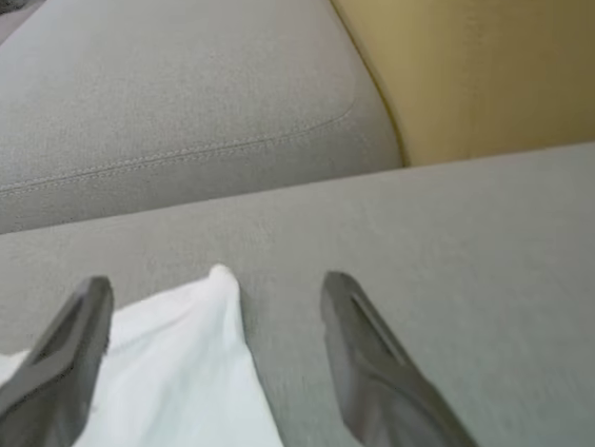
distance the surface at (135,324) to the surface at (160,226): 9.3 cm
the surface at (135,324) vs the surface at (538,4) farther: the surface at (538,4)
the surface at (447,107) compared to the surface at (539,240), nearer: the surface at (539,240)
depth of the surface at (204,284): 23.5 cm
